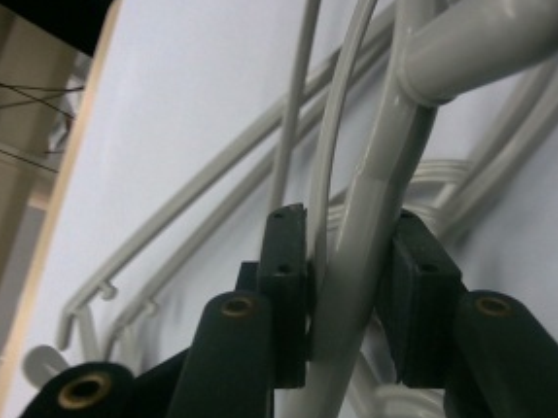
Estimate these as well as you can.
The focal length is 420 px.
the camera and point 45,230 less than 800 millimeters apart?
Yep

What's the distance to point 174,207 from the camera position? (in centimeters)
24.5

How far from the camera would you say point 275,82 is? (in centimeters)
27.1

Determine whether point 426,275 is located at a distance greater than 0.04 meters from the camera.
Yep

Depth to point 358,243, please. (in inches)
3.5

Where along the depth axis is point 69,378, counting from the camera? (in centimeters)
6.3

